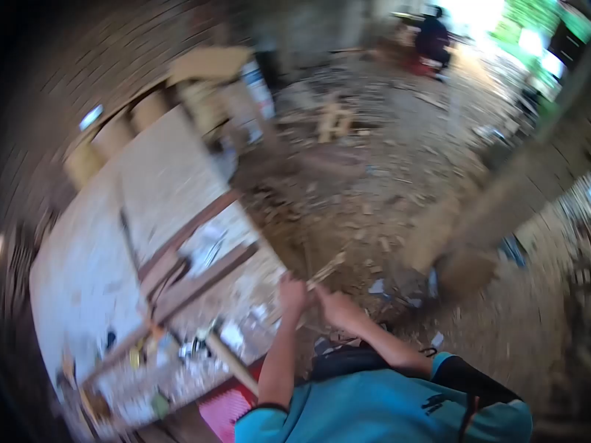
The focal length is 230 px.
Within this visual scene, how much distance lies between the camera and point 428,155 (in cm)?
172.7

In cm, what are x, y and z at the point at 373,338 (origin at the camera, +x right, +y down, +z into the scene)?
(14.0, 21.5, 36.0)

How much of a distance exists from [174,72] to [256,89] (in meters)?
0.79

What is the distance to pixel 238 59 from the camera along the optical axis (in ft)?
4.99

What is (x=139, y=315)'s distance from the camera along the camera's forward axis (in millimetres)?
574

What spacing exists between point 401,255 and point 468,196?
640 mm

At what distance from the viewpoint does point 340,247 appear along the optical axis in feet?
4.57

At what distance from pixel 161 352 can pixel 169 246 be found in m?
0.36

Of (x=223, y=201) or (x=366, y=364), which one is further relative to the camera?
(x=223, y=201)

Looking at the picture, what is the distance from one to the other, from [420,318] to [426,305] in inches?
3.74

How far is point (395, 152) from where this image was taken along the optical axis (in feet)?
5.76

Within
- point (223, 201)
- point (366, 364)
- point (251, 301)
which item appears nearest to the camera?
point (366, 364)

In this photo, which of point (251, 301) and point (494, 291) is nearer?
point (251, 301)

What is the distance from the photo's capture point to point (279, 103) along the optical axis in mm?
2215

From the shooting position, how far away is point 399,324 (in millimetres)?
1188

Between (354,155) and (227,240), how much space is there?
1395 mm

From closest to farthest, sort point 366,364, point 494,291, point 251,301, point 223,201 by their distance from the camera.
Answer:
1. point 366,364
2. point 251,301
3. point 223,201
4. point 494,291

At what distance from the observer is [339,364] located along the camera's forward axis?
0.38 meters

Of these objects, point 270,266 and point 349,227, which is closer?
point 270,266

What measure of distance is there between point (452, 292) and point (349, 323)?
3.938 ft

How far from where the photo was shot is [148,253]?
2.267 ft

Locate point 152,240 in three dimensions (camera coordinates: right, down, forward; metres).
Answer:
(-0.523, 0.064, 0.707)

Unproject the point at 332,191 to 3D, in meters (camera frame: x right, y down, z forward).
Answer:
(0.273, -0.221, 1.645)
